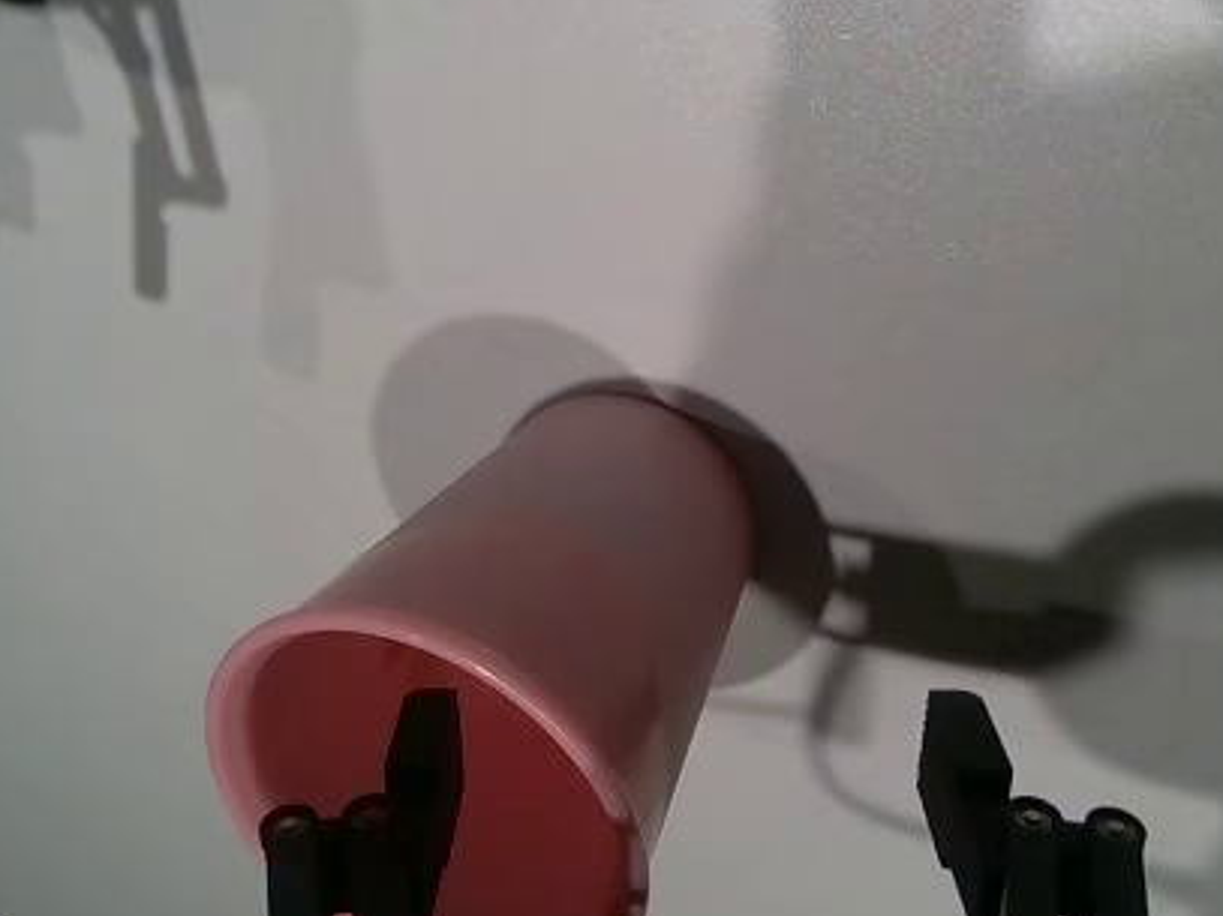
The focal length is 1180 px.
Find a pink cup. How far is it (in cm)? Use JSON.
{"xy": [563, 590], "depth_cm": 16.2}
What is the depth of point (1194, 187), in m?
0.17
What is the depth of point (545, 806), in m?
0.19
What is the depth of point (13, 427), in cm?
28.8
